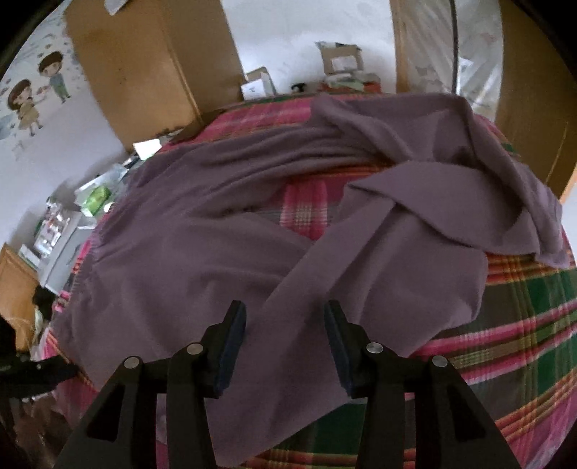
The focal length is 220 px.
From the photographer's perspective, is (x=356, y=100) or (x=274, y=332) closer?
(x=274, y=332)

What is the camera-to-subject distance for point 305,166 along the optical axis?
0.726ft

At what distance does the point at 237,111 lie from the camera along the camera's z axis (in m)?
0.436

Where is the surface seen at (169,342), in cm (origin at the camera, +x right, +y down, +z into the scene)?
(-8.6, 6.9, 13.5)

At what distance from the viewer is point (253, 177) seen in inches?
8.52

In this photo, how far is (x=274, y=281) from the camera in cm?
14.8

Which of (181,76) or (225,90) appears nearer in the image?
(181,76)

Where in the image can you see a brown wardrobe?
(152, 72)

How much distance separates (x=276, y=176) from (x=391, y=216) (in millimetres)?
122

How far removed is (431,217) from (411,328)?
9.0cm

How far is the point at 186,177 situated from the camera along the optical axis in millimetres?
266

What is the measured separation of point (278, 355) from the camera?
11.8cm

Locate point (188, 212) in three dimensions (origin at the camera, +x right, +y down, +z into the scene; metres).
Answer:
(-0.102, -0.036, 0.211)

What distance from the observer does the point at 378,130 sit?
0.193 m

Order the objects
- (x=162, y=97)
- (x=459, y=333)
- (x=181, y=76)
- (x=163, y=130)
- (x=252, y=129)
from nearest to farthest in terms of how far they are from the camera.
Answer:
1. (x=459, y=333)
2. (x=252, y=129)
3. (x=181, y=76)
4. (x=162, y=97)
5. (x=163, y=130)

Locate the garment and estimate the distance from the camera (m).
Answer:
[252,253], 0.173 m

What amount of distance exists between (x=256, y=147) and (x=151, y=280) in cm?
19.9

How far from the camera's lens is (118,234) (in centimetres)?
23.9

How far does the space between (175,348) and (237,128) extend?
37.9cm
